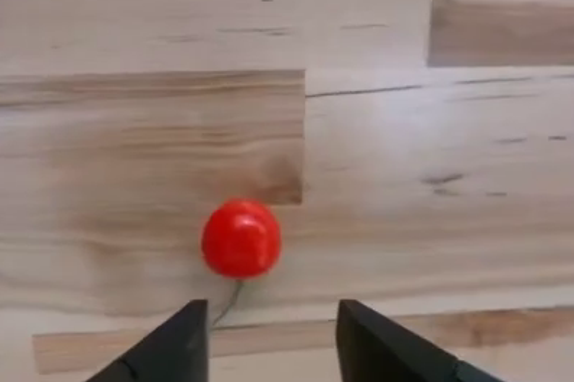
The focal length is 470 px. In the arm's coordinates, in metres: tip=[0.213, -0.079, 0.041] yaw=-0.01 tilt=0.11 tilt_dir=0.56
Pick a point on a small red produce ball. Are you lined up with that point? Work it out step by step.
Small red produce ball: pixel (240, 245)
Going straight down, the gripper lands at: (260, 268)
Offset right in the picture ≈ -0.006 m
Offset up in the picture ≈ 0.009 m
Picture right, in the arm's axes = (cos(yaw), sin(yaw)) = (cos(-0.01), sin(-0.01)) = (1.000, -0.010)
Picture up, in the arm's axes = (-sin(yaw), cos(yaw)) = (0.010, 1.000)
Move = offset right × picture right + offset up × picture up = -0.006 × (1.000, -0.010) + 0.009 × (0.010, 1.000) = (-0.006, 0.009) m
Target = tip + move = (0.213, -0.079) + (-0.006, 0.009) = (0.207, -0.070) m
Distance to move = √((-0.006)² + 0.009²) = 0.011 m
Lined up (within 0.02 m)? 0.011 < 0.02, so yes
